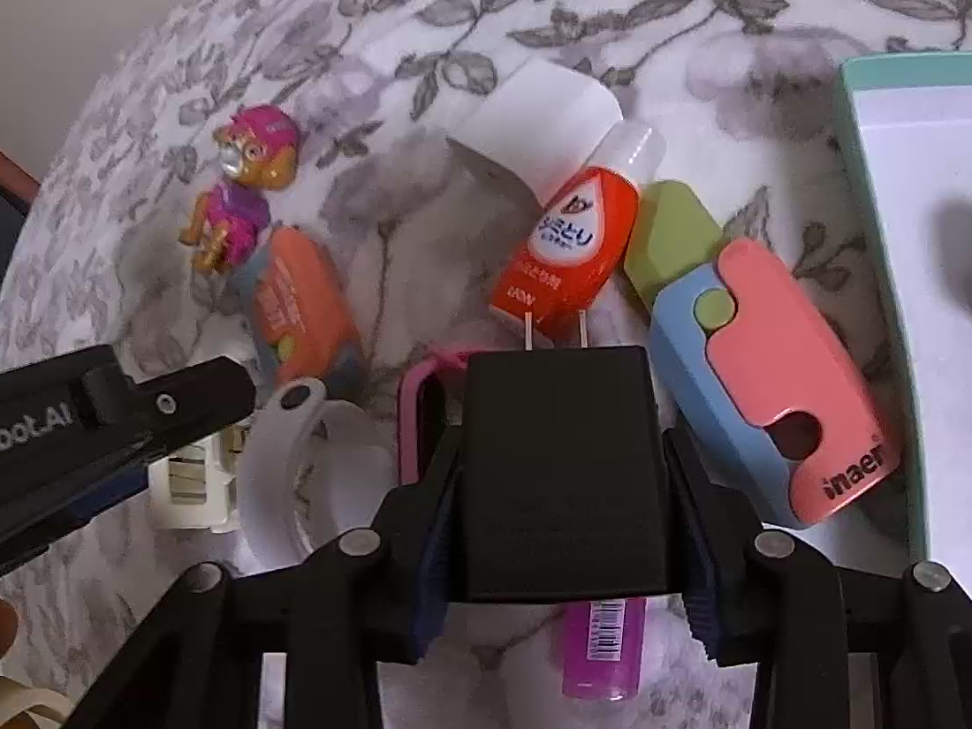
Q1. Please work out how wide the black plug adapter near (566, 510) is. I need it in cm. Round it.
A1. 4 cm

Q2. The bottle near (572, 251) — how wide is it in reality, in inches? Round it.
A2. 1 in

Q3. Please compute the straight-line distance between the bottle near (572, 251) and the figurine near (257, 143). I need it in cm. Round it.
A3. 16 cm

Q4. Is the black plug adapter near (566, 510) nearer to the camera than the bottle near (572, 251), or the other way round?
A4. the black plug adapter

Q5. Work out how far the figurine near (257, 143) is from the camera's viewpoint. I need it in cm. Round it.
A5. 21 cm

